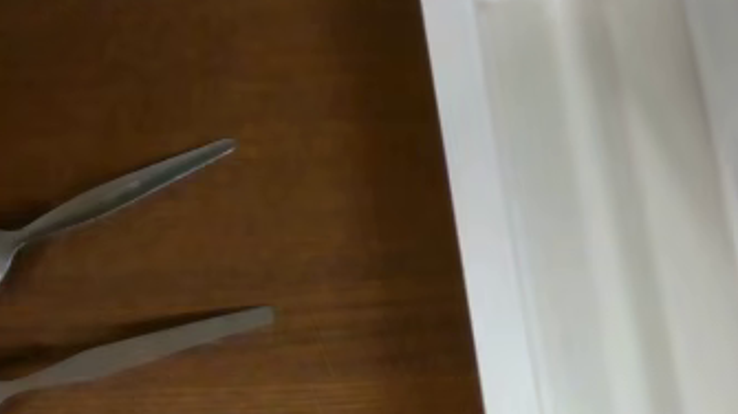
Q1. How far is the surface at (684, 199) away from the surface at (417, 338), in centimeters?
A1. 11.1 cm

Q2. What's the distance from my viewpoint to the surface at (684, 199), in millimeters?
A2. 244 mm

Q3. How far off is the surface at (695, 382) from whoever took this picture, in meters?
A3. 0.249 m

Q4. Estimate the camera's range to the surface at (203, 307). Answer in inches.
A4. 11.2 in

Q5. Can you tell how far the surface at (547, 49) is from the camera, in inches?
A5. 11.6 in

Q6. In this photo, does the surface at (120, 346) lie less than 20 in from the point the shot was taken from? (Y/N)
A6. Y

